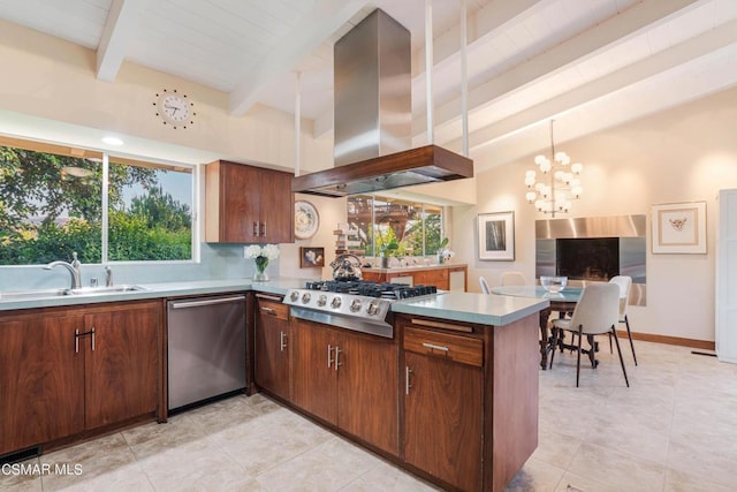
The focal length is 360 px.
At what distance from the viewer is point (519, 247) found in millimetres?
6258

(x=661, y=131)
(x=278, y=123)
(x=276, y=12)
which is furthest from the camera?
(x=661, y=131)

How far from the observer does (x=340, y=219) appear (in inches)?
190

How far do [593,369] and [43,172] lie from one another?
5358 mm

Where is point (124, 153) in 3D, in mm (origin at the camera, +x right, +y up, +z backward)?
(-2160, 817, -3156)

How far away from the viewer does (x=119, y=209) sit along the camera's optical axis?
3.14m

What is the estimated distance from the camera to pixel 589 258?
5.52 meters

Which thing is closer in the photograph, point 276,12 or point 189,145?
point 276,12

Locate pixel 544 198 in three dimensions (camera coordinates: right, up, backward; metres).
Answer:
(2.47, 0.67, -5.02)

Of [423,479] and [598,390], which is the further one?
[598,390]

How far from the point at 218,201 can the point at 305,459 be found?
2357 millimetres

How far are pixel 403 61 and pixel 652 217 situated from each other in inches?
176

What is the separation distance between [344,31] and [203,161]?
182cm

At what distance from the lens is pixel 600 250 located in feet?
17.7

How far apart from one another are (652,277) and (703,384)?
2.02m

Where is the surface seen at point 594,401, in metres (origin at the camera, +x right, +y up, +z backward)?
(1.88, -1.29, -2.96)

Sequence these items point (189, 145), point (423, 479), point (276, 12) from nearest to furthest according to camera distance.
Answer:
1. point (423, 479)
2. point (276, 12)
3. point (189, 145)

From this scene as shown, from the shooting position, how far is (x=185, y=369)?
8.98 ft

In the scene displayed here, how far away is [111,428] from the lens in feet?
8.05

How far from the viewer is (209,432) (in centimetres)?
245

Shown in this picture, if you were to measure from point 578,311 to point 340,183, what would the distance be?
2538 millimetres

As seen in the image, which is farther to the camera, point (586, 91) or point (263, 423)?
point (586, 91)

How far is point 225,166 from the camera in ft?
11.0
